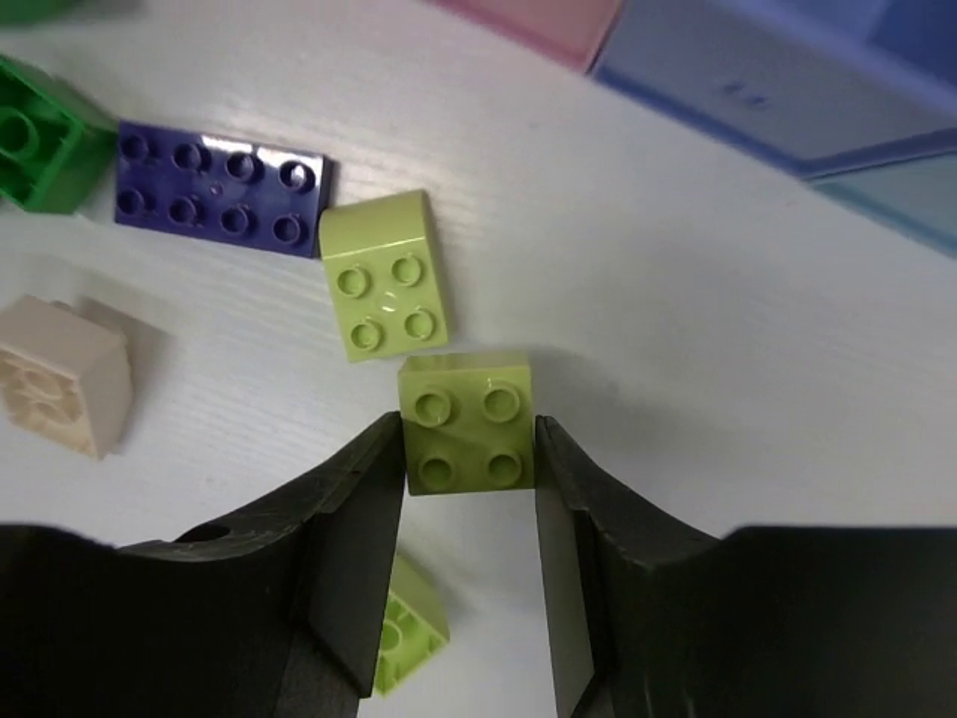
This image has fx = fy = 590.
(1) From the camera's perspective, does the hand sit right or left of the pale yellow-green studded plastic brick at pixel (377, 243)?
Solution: right
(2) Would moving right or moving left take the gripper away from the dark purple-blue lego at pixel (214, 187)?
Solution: right
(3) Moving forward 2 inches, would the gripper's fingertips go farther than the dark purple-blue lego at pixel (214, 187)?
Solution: no
